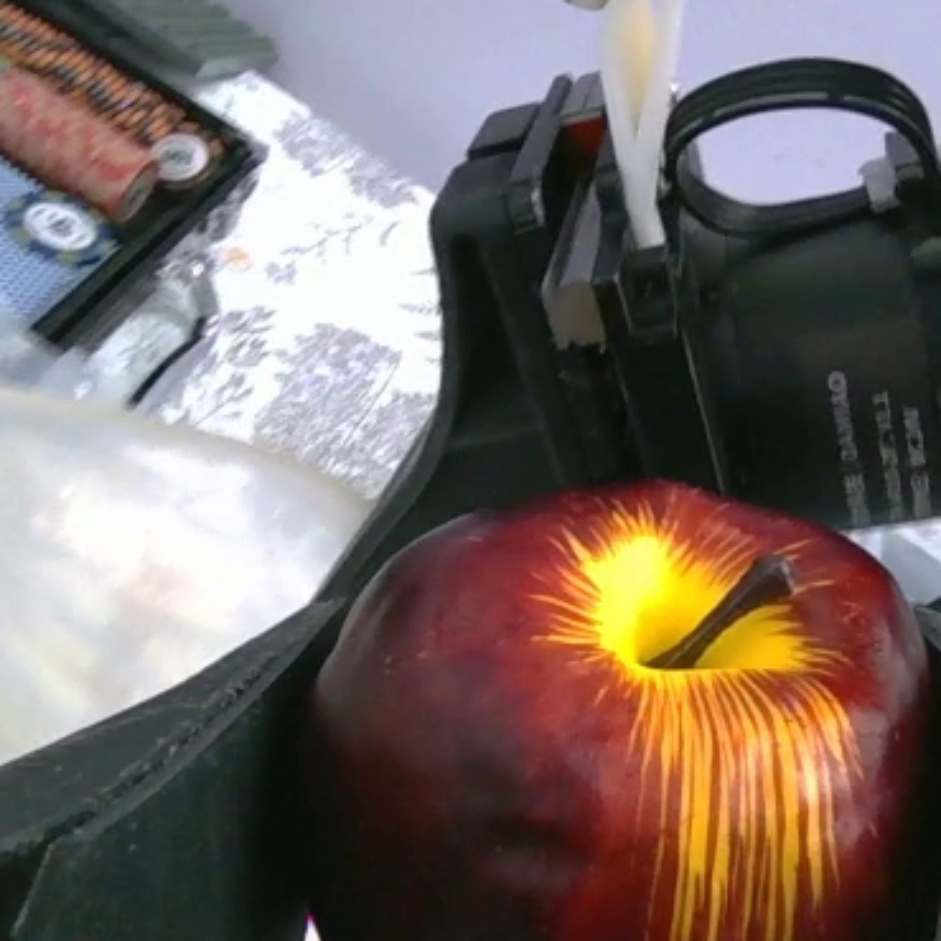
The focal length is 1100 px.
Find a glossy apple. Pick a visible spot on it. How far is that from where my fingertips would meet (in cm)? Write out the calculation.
Where the fingertips would meet: pixel (620, 635), depth ≈ 14.9 cm
Glossy apple: pixel (619, 746), depth ≈ 9.4 cm
Ahead = object depth − fingertip depth = 9.4 − 14.9 = -5.5 cm
Right of the fingertips ≈ 0.1 cm
Down from the fingertips ≈ 0.3 cm
Total distance = √(ahead² + right² + down²) = √((-5.5)² + 0.1² + 0.3²) = 5.5 cm
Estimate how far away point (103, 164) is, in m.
0.470
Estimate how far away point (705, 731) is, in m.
0.096
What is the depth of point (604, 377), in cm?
16.0
